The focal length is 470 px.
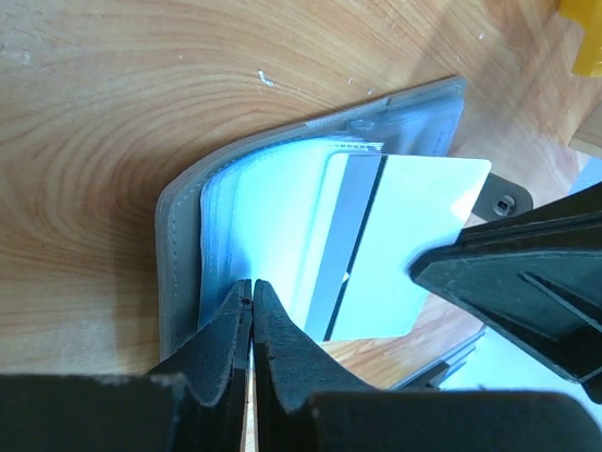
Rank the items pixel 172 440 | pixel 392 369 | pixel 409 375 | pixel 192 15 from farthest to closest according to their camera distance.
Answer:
pixel 409 375 > pixel 392 369 > pixel 192 15 > pixel 172 440

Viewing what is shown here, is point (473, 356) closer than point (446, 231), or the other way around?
point (446, 231)

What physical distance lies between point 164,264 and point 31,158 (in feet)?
0.141

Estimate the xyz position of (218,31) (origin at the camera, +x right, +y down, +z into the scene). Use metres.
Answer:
(-0.018, -0.042, 0.100)

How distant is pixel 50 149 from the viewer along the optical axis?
3.28 inches

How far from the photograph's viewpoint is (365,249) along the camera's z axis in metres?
0.168

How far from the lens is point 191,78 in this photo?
10.0 cm

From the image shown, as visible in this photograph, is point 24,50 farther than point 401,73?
No

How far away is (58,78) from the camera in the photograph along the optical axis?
78 mm

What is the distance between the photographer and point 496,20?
207mm

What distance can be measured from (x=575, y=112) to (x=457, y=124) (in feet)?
0.861

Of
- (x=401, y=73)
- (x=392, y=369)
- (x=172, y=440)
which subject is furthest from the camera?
(x=392, y=369)

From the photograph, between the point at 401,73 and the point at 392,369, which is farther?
the point at 392,369

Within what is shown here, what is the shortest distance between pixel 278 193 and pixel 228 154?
0.022 meters

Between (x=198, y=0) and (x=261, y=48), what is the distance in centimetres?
2.3

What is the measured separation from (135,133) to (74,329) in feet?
0.167

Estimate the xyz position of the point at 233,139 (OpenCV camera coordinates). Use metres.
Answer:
(-0.018, -0.022, 0.120)

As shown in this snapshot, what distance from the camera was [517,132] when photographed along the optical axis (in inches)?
12.72

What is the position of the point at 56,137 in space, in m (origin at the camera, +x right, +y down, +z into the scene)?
(-0.045, -0.016, 0.083)

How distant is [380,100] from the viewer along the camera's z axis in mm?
164

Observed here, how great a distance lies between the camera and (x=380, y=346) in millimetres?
338

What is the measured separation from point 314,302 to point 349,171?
5.2 cm

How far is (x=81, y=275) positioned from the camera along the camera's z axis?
0.103 m
